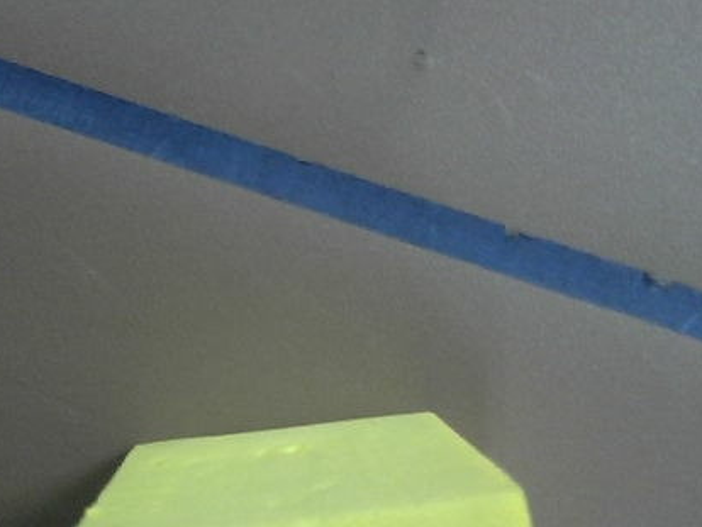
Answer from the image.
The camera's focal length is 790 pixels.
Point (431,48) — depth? 6.5 inches.
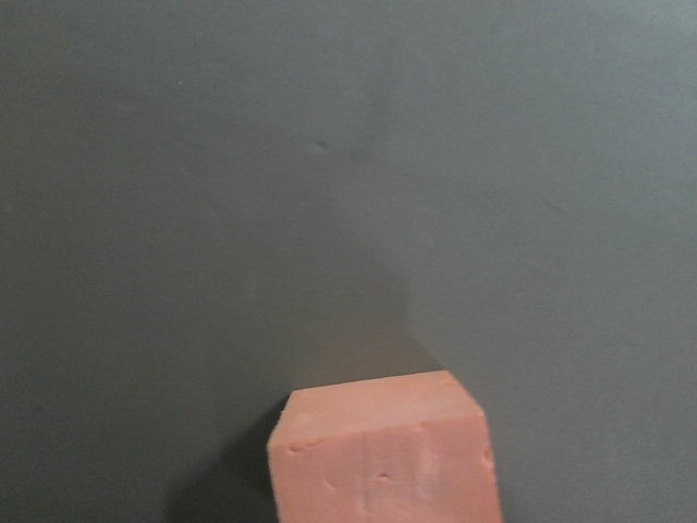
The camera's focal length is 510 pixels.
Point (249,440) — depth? 7.9 inches.
